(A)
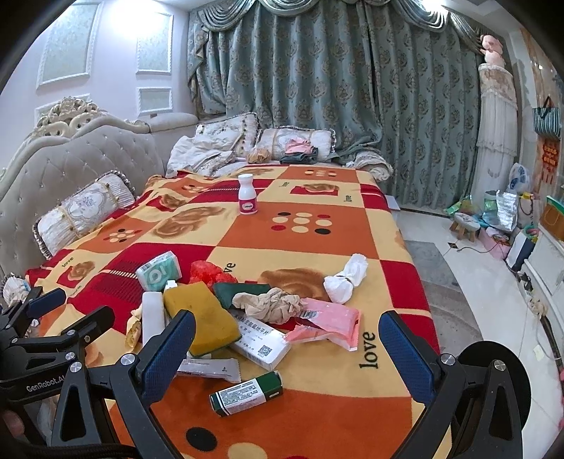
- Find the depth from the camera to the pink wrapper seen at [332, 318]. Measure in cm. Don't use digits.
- Twenty-six centimetres
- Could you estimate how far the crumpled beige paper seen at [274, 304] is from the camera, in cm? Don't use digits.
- Twenty-six centimetres
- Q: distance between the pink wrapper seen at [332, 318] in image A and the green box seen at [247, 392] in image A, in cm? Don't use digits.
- Fourteen centimetres
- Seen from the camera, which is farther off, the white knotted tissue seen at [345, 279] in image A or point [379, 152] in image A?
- Point [379, 152] in image A
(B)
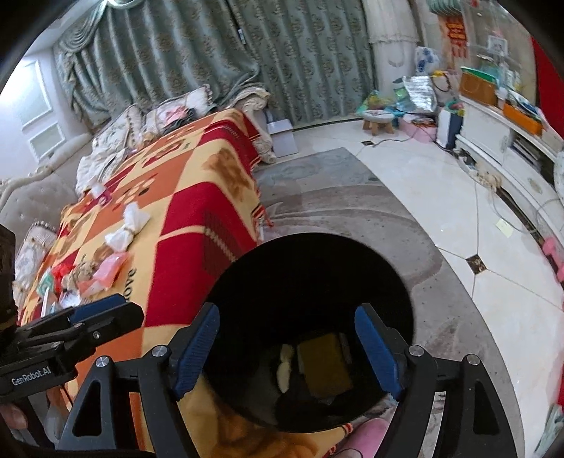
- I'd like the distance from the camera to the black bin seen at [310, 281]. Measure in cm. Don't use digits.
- Twenty-six centimetres
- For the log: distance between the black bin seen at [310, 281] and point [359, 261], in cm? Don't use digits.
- Seven centimetres
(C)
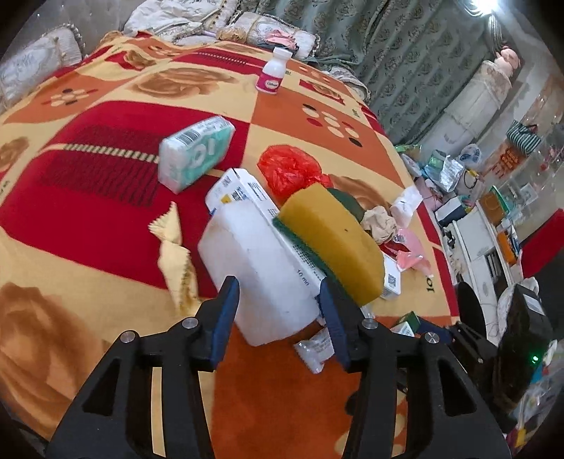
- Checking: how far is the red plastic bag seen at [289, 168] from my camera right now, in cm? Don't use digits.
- Twenty centimetres
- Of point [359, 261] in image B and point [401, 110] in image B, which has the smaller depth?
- Point [359, 261] in image B
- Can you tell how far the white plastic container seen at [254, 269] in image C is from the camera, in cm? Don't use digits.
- Twelve centimetres
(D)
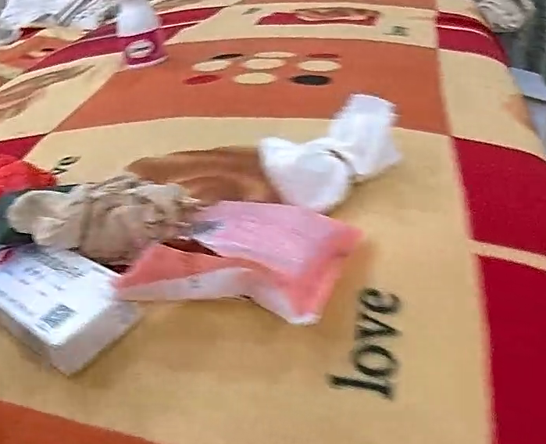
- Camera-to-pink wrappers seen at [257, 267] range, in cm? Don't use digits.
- Nineteen centimetres
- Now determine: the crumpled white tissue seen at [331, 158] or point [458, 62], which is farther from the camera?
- Point [458, 62]
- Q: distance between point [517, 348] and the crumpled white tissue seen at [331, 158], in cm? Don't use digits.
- Thirteen centimetres
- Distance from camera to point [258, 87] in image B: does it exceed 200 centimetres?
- No
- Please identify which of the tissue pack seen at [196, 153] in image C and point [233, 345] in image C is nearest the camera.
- Point [233, 345] in image C
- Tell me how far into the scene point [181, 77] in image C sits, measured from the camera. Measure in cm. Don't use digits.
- Thirty-two centimetres
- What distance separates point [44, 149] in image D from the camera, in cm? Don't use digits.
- Thirty-eight centimetres
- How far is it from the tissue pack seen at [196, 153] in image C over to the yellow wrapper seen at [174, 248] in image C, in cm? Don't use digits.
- Eight centimetres
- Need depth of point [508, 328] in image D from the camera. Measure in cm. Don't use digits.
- Nineteen centimetres
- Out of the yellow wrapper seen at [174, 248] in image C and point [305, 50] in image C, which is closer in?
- The yellow wrapper seen at [174, 248] in image C
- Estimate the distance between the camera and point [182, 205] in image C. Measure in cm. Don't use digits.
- Eighteen centimetres
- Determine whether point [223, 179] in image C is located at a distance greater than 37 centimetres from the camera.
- No
